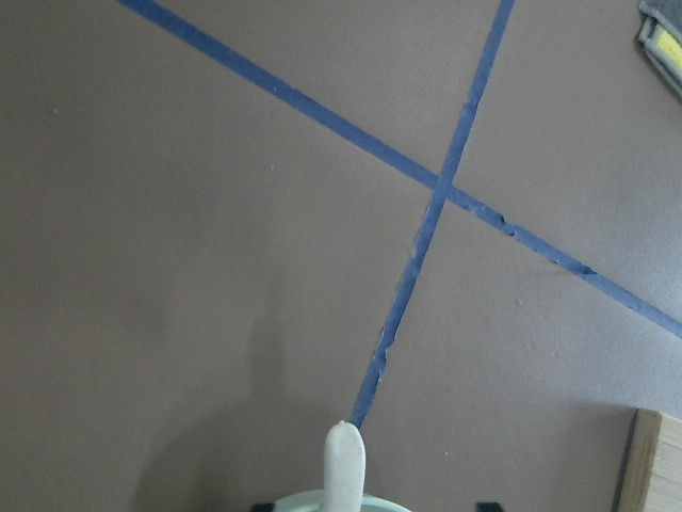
- Estimate how far the point at (379, 122) lies from the point at (313, 298) in the physical scene. (in cm) Number only.
= 11.0
- how far is it the point at (484, 473) to the point at (315, 20)
(in cm) Number only.
= 28.5
- Tell me the distance from the camera to the point at (606, 294). (in cm) Number only.
= 35.2
- Camera-to-point at (484, 473) range, in cm? Number only.
= 30.4
